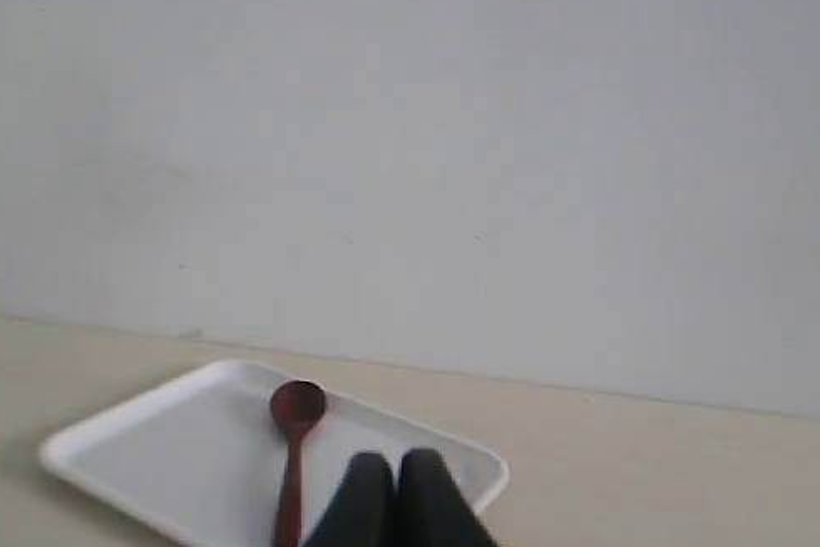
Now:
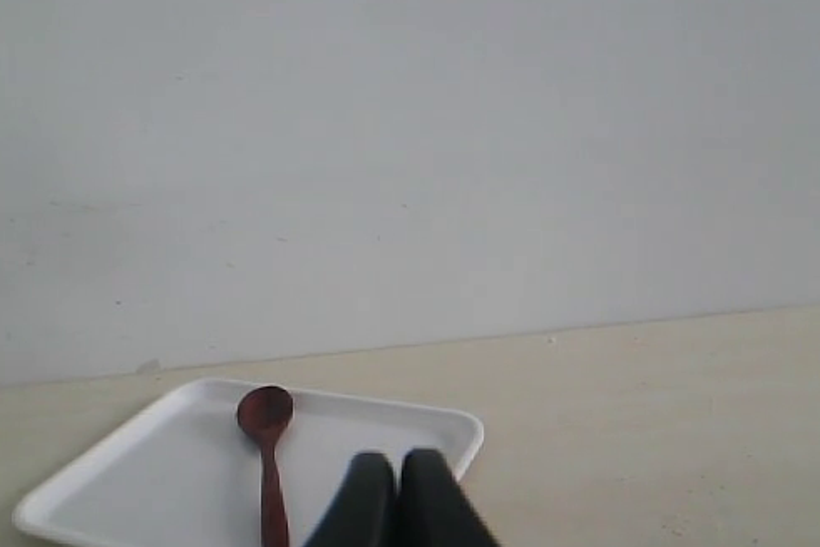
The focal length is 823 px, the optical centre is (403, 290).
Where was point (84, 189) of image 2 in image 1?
[171, 152]
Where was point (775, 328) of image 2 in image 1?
[817, 438]
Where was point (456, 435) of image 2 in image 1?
[480, 471]
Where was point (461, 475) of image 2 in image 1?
[481, 508]
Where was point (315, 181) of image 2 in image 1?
[394, 192]
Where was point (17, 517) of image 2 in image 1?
[41, 453]
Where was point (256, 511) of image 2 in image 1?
[274, 501]
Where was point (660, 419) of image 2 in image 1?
[688, 502]
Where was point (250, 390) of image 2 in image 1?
[287, 381]
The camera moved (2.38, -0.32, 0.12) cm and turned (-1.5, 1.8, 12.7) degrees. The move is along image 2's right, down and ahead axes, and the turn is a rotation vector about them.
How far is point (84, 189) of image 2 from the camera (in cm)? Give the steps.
Match in image 1: (171, 152)
Lens distortion: small
With the camera's turn undone = (171, 152) rotated by (1.5, -1.8, -12.7) degrees = (115, 187)
Shift in x = 115 - 84 = 31 px
Pixels from centre = 115 - 403 = -288 px
Depth = (focal length · move right - pixels from centre · move ahead) / shift = (823 · 2.38 - (-288) · 0.12) / 31 = (1958.74 - (-34.56)) / 31 = 1993.3 / 31 = 64.3 cm
